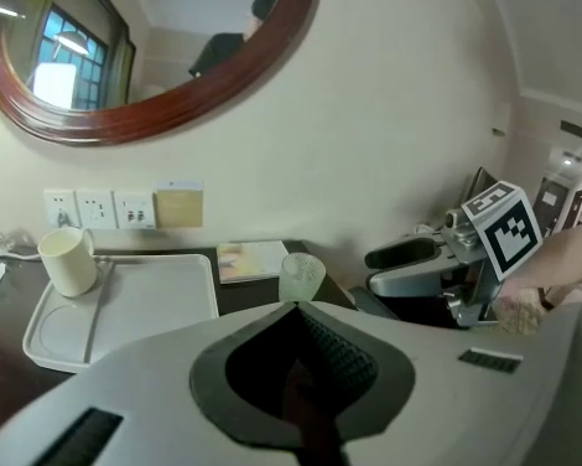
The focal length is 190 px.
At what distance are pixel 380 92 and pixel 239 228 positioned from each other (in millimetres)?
573

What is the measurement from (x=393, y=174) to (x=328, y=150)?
0.33 m

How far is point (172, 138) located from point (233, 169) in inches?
5.72

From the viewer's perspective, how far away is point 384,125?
497 millimetres

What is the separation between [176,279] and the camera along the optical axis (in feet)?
1.09

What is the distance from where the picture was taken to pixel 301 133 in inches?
16.27

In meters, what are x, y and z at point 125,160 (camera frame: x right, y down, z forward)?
(-0.337, -0.135, 0.288)

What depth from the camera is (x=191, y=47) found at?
0.22 meters

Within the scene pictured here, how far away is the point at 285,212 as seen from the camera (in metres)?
0.52

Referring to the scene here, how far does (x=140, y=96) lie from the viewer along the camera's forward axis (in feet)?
0.75

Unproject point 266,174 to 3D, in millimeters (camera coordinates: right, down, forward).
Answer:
(-59, -142, 435)

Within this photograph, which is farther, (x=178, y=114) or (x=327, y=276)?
(x=327, y=276)

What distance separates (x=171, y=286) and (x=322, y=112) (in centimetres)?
51.2

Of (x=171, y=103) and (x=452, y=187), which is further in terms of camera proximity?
(x=452, y=187)

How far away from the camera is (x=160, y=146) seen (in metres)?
0.31

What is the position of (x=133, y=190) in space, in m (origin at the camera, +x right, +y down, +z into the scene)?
(-0.338, -0.081, 0.323)

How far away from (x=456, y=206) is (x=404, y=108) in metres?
1.14

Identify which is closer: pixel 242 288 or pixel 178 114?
pixel 178 114

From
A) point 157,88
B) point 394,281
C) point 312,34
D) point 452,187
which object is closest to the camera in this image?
point 394,281

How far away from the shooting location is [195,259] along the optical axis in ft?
1.25

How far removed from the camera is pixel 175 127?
11.22 inches

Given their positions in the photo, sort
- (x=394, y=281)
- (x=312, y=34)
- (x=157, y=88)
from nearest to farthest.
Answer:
(x=394, y=281) < (x=157, y=88) < (x=312, y=34)

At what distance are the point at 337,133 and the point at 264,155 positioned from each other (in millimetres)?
212
